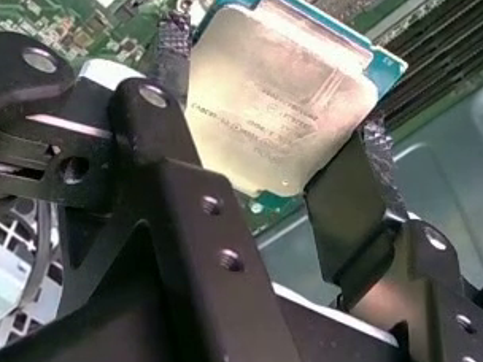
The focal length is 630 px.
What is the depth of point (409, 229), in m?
0.124
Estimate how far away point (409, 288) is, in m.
0.106
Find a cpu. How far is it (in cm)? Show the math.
Position in the image: (286, 86)
Edge pixels: (191, 47), (345, 140)
Size in pixels = √((345 - 191)² + (140 - 47)²) = 180 px
Physical size ≈ 4.2 cm
Depth = focal length × physical size / size in pixels = 630 × 4.2 / 180 = 14.7 cm
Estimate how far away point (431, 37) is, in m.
0.271
